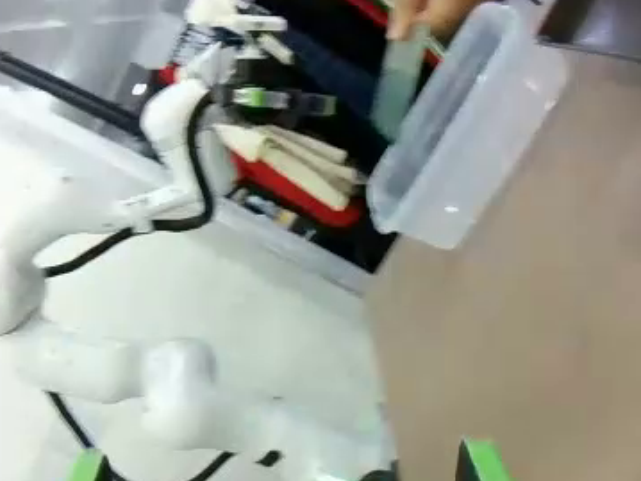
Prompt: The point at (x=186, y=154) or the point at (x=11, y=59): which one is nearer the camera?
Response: The point at (x=186, y=154) is closest.

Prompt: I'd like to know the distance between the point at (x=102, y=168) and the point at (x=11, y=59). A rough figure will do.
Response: Close to 58 centimeters.

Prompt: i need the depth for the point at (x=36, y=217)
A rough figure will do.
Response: Looks like 90 centimeters.

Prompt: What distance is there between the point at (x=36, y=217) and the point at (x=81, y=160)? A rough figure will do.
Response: The distance is about 123 centimeters.

